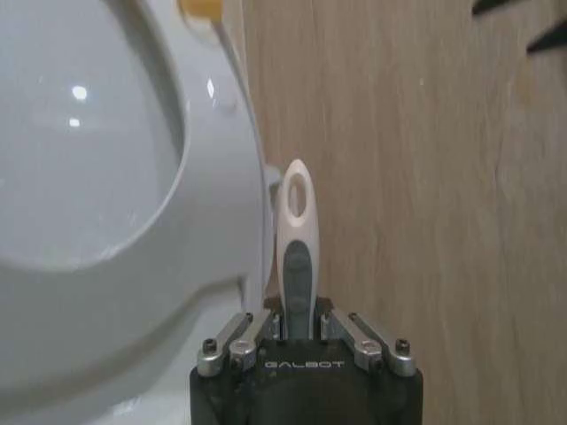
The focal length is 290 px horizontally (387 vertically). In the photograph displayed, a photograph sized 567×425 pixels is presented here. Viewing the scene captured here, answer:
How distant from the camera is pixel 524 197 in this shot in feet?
1.291

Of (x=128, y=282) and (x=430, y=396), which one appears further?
(x=430, y=396)

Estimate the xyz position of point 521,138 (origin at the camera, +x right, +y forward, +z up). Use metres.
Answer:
(0.322, 0.395, 0.079)

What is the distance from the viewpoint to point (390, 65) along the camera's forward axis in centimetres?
53.1

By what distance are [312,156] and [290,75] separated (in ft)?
0.572

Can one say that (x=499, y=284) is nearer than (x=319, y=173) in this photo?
Yes

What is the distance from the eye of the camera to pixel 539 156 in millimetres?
382

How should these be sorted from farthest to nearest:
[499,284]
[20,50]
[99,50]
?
[499,284], [99,50], [20,50]

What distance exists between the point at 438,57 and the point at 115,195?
492mm

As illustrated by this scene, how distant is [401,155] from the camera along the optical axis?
51.7 centimetres

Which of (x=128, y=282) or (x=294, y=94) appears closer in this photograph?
(x=128, y=282)

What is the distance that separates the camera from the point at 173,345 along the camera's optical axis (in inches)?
11.41

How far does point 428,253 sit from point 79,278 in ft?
1.568

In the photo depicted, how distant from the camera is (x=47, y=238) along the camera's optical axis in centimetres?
25.0

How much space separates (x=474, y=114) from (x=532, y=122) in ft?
0.233

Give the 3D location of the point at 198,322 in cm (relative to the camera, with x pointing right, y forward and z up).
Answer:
(-9.3, 30.2, -8.5)

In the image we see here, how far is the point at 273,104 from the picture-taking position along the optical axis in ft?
2.494

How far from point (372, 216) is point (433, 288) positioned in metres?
0.144

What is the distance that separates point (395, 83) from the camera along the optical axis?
52.4 cm

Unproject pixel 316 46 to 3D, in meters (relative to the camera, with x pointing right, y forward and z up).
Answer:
(0.067, 0.659, 0.289)

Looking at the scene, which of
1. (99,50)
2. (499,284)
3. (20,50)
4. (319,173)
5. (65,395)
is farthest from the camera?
(319,173)

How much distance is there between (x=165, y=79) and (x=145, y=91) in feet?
0.086

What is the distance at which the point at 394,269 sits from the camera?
529 millimetres
